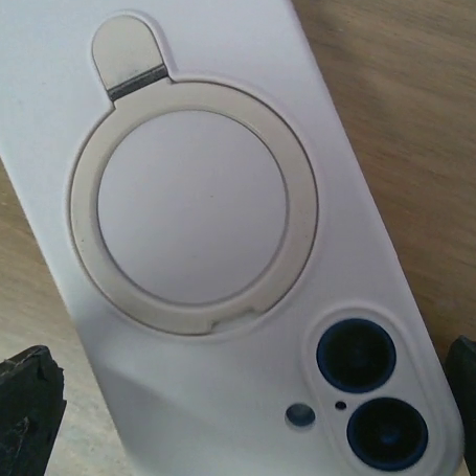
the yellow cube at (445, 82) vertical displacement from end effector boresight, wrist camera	no yellow cube in this image
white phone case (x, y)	(178, 319)
